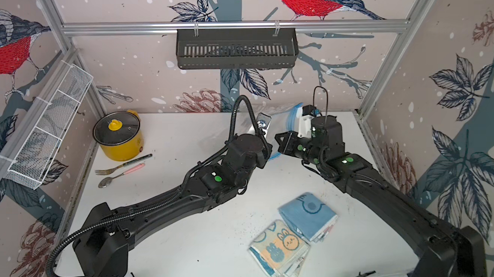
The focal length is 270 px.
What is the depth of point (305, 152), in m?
0.696
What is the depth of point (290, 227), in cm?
89.1
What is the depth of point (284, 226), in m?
0.884
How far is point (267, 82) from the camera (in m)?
1.161
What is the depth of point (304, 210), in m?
0.910
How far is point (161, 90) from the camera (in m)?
1.187
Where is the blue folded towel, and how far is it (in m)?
(308, 215), 0.904 m
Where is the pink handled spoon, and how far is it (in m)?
(107, 180), 1.015 m
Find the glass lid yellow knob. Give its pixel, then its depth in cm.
(117, 127), 99.6 cm
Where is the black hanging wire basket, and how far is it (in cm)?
(195, 51), 94.8 cm
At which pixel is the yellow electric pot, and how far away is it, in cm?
(118, 134), 109.0 cm
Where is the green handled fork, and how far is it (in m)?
(99, 172), 1.029 m
